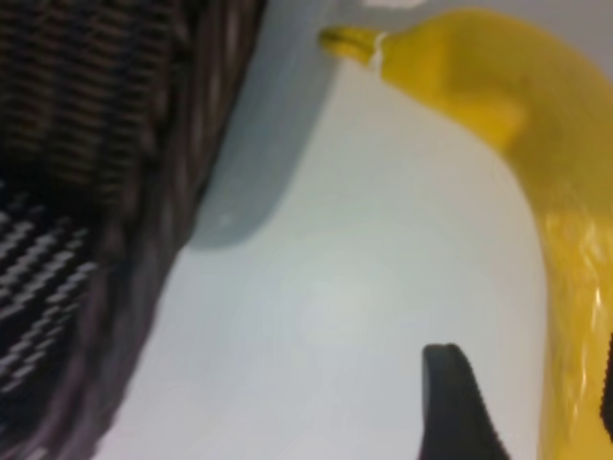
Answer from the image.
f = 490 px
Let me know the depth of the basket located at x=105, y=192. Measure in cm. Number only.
20.4
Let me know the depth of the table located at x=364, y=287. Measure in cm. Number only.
19.5
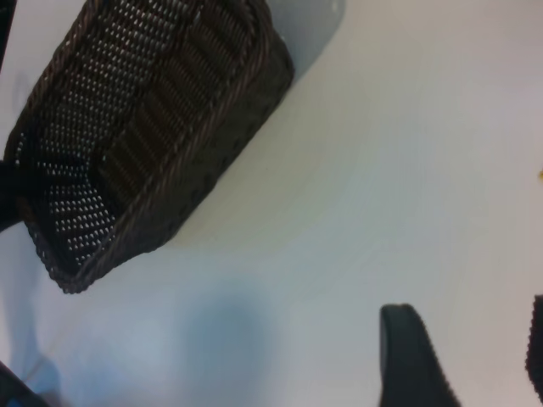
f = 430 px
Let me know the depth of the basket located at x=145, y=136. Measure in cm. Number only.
47.0
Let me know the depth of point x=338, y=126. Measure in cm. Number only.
37.5
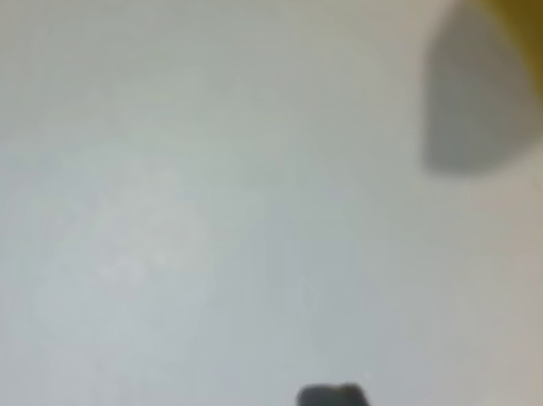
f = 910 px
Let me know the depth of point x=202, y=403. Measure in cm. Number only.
16.4
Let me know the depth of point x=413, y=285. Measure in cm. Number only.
15.6
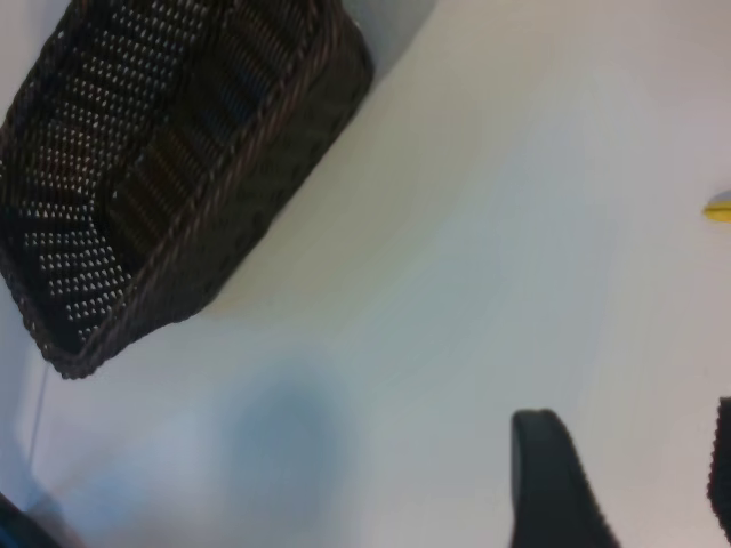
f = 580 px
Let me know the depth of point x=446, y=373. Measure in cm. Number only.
34.4
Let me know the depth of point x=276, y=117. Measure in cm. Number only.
31.9
